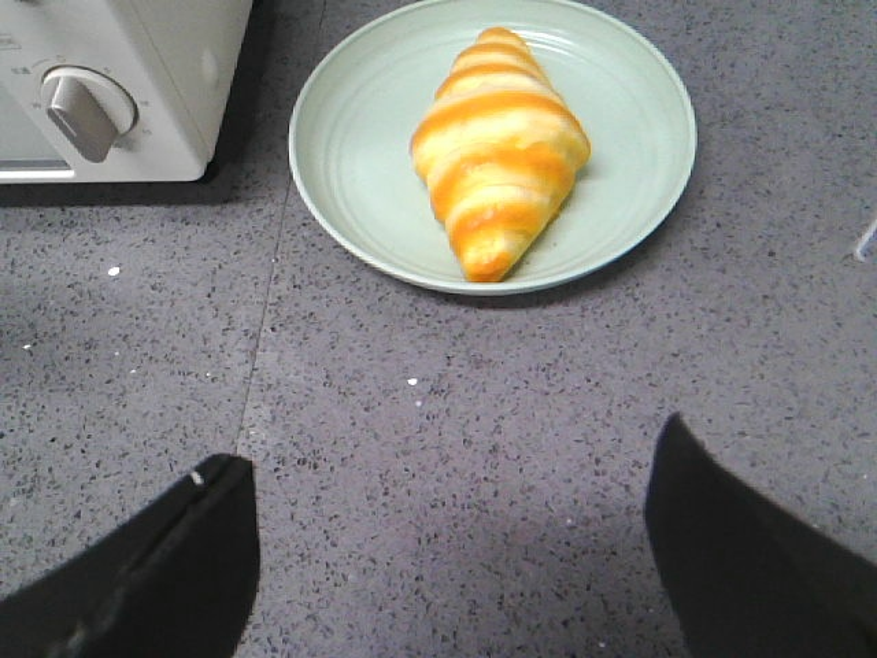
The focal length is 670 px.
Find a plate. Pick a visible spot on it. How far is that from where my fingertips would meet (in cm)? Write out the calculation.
Where the fingertips would meet: at (451, 498), depth ≈ 11.7 cm
Plate: at (363, 102), depth ≈ 37.1 cm
Forward = object depth − fingertip depth = 37.1 − 11.7 = 25.4 cm
Right of the fingertips ≈ -4.1 cm
Down from the fingertips ≈ -14.8 cm
Straight-line distance = √(forward² + right² + down²) = √(25.4² + (-4.1)² + (-14.8)²) = 29.7 cm
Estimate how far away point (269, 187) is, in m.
0.357
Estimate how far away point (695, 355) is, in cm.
29.1
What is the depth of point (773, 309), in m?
0.300
